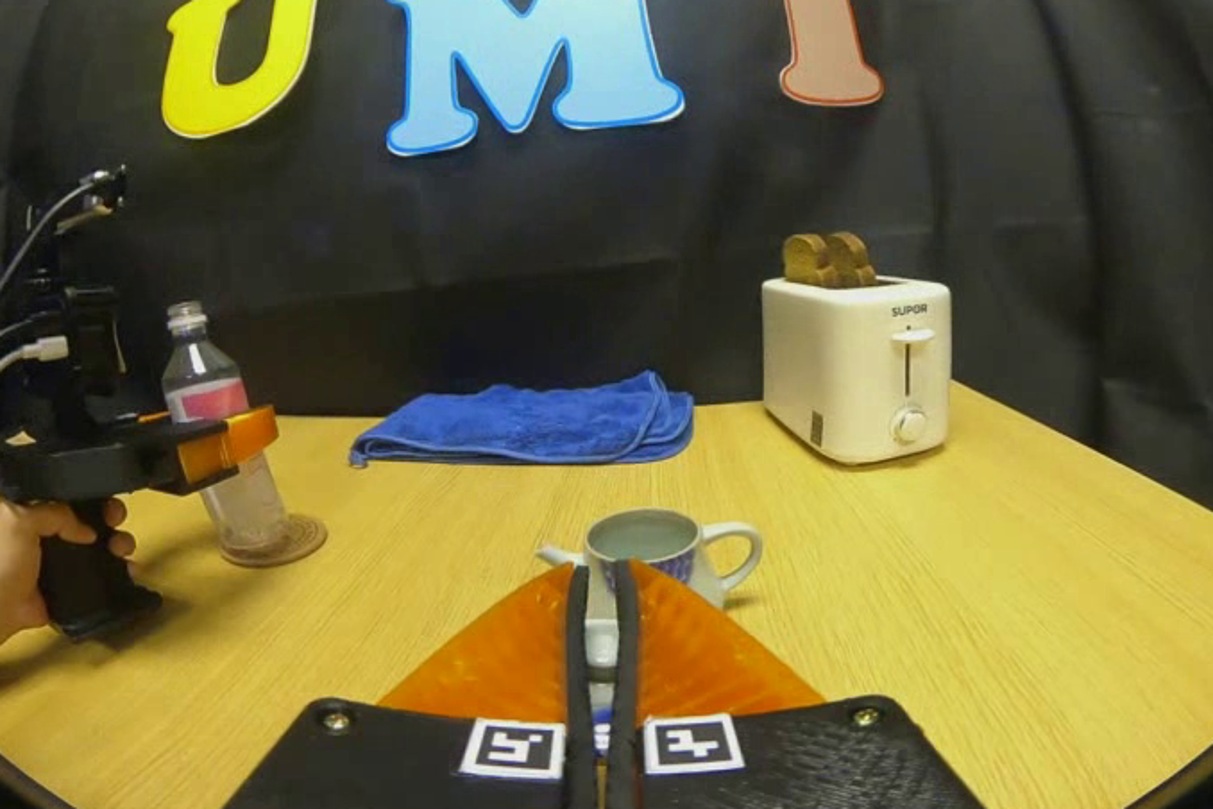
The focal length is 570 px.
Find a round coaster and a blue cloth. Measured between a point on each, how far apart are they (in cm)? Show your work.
Round coaster: at (301, 532), depth ~ 38.2 cm
Blue cloth: at (628, 419), depth ~ 57.7 cm
Offset across the image ~ 27.8 cm
Depth offset = 57.7 - 38.2 = 19.5 cm
Distance = sqrt(offset across the image**2 + depth offset**2) = sqrt(27.8**2 + 19.5**2) = 34.0 cm
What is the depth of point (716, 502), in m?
0.422
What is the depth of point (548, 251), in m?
0.657
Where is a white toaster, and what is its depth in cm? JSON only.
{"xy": [850, 339], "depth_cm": 42.7}
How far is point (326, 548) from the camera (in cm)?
36.7
